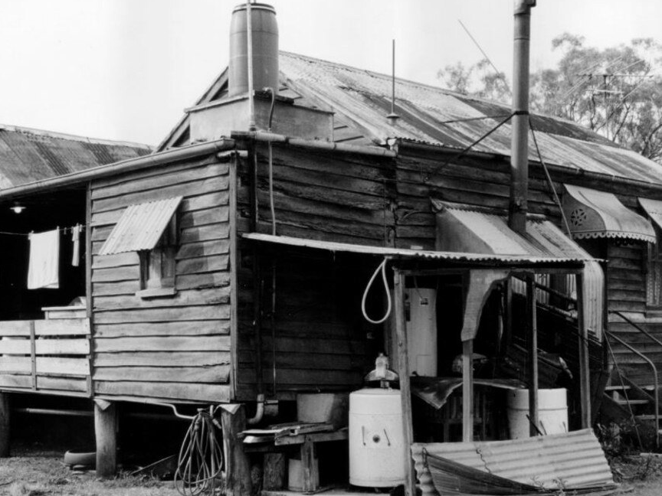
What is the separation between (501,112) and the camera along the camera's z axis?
21060 millimetres

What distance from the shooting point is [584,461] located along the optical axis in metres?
11.8

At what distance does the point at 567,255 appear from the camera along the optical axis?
1573cm

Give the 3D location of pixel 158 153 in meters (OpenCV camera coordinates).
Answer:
(-2.17, -1.19, 12.84)

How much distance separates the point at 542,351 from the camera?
14950mm

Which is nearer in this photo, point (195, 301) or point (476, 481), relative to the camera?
point (476, 481)

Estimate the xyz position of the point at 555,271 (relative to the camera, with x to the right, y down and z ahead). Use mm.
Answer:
(2585, 270, 12048)

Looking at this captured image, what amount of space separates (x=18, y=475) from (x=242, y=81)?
619 centimetres

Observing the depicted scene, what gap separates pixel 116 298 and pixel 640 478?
7057 millimetres

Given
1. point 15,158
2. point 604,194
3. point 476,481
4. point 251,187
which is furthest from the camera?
point 15,158

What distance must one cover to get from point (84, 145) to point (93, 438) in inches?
425

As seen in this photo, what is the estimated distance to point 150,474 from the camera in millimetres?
13754

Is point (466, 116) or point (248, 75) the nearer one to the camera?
point (248, 75)

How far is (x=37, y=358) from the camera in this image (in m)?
15.1

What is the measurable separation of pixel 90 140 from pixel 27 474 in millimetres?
14093

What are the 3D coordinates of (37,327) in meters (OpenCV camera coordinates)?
(-4.38, 1.19, 15.16)

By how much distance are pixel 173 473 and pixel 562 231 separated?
7746 mm

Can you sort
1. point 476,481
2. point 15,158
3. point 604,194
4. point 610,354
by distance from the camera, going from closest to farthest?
point 476,481
point 610,354
point 604,194
point 15,158

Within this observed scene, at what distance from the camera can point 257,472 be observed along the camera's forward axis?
1210cm

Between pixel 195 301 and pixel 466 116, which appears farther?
pixel 466 116

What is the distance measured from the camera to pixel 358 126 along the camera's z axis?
1460 cm

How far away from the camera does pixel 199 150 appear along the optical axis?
12245 millimetres

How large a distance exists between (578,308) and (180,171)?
5.26m
